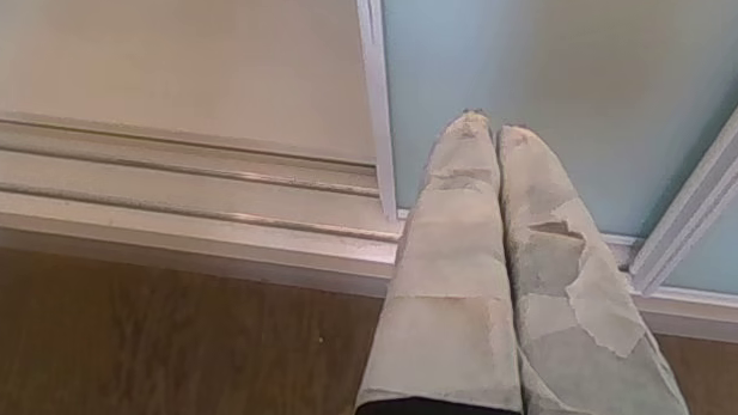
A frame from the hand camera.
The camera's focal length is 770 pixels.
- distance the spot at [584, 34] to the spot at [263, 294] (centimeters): 43.4
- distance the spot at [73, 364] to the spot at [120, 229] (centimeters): 13.6
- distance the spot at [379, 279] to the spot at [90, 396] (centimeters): 28.2
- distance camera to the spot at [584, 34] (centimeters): 41.7
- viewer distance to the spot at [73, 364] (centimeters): 72.8
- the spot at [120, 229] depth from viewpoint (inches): 27.8
